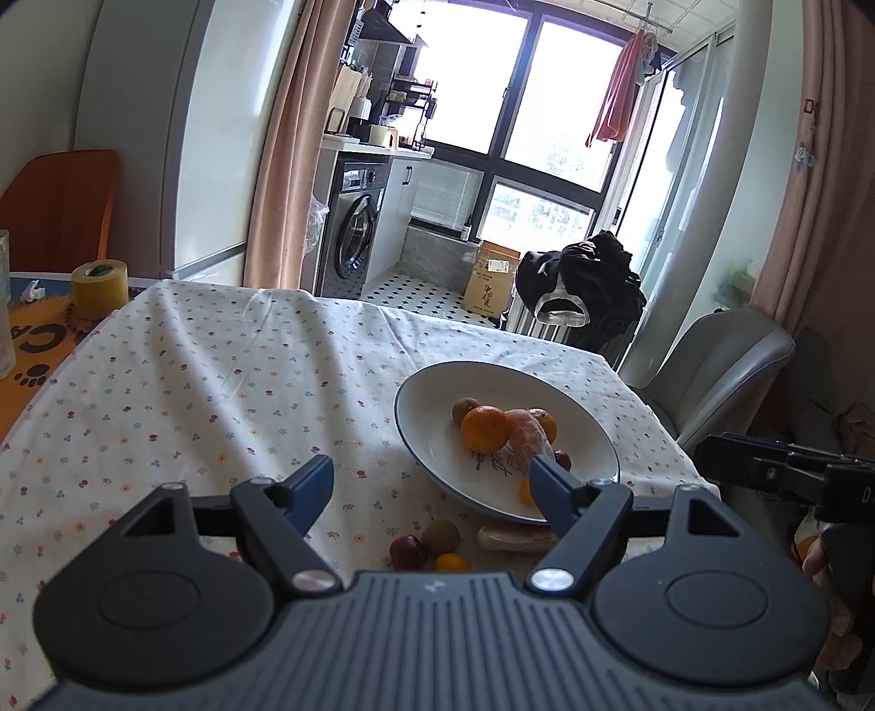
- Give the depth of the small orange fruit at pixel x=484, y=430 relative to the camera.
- around 34.3 cm
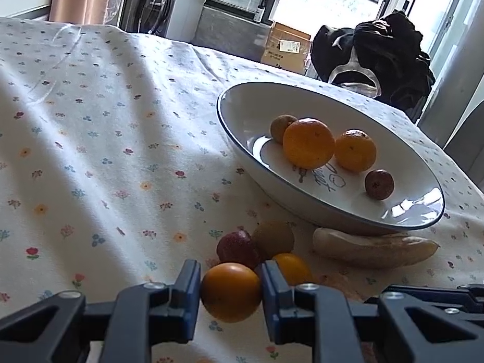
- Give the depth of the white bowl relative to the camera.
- around 22.8 cm
